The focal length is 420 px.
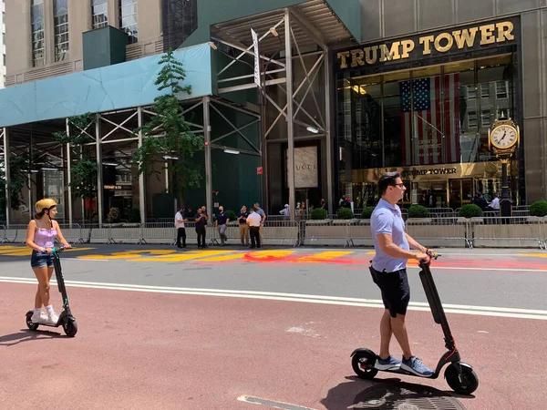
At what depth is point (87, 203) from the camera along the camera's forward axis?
31000 mm

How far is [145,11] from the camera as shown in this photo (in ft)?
93.5

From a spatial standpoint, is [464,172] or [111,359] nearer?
[111,359]

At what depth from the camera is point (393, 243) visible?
373 centimetres

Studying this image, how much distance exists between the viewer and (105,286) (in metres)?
9.59

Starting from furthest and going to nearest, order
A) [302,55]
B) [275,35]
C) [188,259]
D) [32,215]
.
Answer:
[32,215] → [302,55] → [275,35] → [188,259]

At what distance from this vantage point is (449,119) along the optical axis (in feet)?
83.3

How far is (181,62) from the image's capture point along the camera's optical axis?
2225cm

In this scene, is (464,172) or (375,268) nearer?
(375,268)

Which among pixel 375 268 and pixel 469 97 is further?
pixel 469 97

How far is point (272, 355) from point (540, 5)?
77.6 feet

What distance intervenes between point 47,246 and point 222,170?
2023 centimetres

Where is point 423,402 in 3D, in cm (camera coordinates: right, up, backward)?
(126, -166, -351)

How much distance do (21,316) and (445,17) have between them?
78.1 ft

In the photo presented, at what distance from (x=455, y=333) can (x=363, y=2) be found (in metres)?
23.2

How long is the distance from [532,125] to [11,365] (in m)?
23.4

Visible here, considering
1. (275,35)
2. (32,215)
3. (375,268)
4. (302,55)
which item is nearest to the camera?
(375,268)

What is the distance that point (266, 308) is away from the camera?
6.94 m

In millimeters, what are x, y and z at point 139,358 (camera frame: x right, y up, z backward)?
(-1543, -1762, -4797)

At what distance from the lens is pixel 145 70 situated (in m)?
23.4

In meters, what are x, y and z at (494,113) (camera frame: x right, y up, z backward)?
(12.59, 5.22, -23.81)

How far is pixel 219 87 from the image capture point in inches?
909

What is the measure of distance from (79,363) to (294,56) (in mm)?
24723
